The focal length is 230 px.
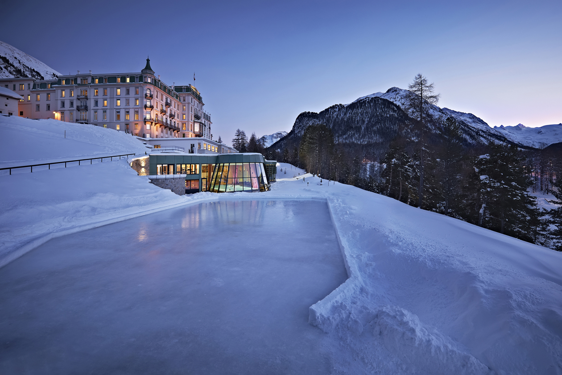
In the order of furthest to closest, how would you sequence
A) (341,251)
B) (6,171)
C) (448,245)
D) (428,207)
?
(428,207)
(6,171)
(341,251)
(448,245)

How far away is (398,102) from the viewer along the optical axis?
65.4 ft

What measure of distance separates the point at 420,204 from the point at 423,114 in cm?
765

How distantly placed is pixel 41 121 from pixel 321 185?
3624 centimetres

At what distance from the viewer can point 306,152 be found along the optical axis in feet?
224

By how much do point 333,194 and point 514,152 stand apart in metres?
18.8

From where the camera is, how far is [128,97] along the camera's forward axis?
1672 inches

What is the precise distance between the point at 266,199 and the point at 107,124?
37.6 m

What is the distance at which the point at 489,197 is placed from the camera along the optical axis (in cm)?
2331

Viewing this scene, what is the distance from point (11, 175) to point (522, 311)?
891 inches

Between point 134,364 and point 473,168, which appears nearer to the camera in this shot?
point 134,364

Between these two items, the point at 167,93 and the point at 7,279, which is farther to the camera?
the point at 167,93

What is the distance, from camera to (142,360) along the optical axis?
3.61m

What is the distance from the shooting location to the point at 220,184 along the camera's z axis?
99.2 ft

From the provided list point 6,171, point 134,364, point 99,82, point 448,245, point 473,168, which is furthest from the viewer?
point 99,82

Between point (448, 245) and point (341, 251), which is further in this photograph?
point (341, 251)

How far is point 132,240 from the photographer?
10.0 meters

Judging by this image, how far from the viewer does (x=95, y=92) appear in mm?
42656

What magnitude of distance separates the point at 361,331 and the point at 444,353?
1287 mm

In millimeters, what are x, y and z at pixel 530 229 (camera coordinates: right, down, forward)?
(23649, 4002, 21891)

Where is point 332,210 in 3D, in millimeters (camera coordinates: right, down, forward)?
(3729, 1616, 16547)

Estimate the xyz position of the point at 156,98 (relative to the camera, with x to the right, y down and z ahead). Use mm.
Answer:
(-23789, -16980, 44000)

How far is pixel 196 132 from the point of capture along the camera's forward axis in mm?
54594
